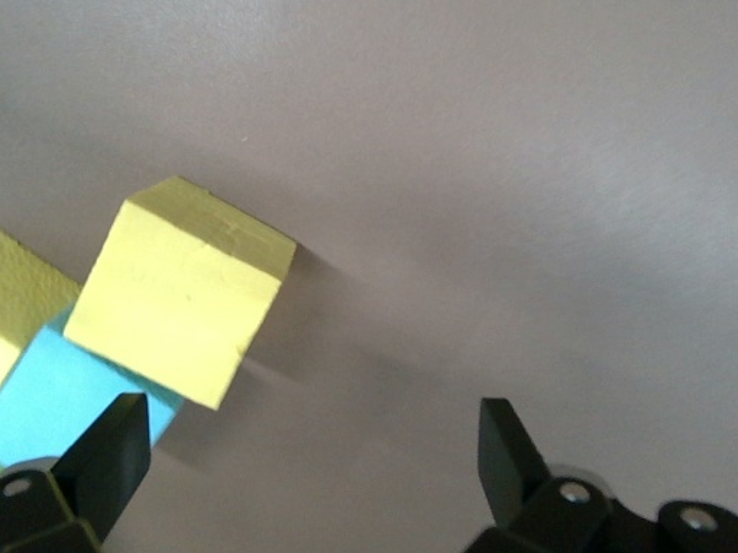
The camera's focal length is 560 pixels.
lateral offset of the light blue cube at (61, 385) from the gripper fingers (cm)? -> Estimate: 9.9 cm left.
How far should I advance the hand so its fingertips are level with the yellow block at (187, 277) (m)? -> 0.040 m in the pointing direction.
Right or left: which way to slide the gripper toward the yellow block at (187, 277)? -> Pretty sure it's left.
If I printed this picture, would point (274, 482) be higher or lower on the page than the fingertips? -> Point (274, 482) is lower in the picture.
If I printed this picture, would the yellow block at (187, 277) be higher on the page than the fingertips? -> Yes.
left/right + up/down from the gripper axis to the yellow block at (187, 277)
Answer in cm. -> It's 4.8 cm left and 3.6 cm up.
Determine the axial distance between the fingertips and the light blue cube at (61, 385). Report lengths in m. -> Approximately 0.046 m.
